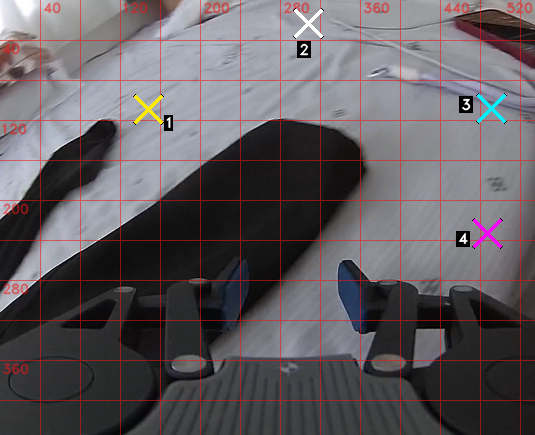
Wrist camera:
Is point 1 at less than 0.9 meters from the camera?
yes

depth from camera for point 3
0.219 meters

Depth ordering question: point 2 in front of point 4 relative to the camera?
no

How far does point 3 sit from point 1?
0.476 meters

